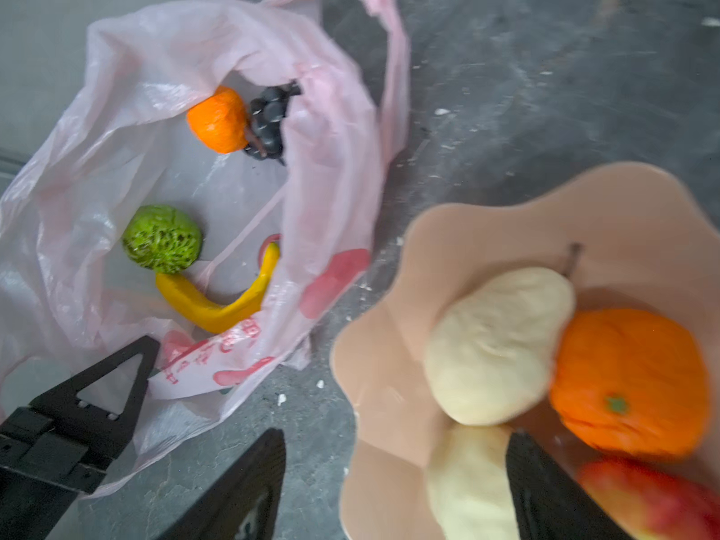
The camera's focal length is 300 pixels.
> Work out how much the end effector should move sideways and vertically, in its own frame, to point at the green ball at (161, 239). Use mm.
243 mm left, 27 mm down.
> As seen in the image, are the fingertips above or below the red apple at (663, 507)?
Above.
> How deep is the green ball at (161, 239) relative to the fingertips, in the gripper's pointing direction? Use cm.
23.9 cm.
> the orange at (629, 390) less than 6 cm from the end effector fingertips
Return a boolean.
False
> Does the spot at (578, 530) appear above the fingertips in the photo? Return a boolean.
False.
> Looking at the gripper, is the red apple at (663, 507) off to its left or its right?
Right.
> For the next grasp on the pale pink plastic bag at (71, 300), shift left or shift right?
Left.
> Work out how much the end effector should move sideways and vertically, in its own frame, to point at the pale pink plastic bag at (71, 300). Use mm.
299 mm left, 62 mm down.
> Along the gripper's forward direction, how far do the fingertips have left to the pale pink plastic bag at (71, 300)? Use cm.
18.1 cm.
